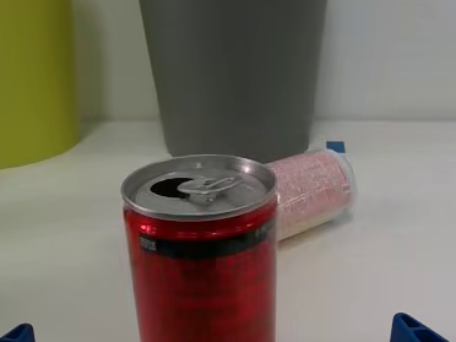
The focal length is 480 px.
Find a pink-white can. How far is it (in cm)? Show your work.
Pixel: (310, 189)
Edges: (308, 152), (317, 226)
Size in the image = √((317 - 308)² + (226 - 152)²) = 75 px
Real size ≈ 5.2 cm
Depth = focal length · real size / size in the image = 480 · 5.2 / 75 = 33.3 cm
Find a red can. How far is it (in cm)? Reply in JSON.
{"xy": [204, 309], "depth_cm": 15.1}
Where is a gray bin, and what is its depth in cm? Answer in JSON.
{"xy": [234, 22], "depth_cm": 40.4}
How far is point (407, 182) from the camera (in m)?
0.419
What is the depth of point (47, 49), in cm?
47.8
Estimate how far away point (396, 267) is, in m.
0.298
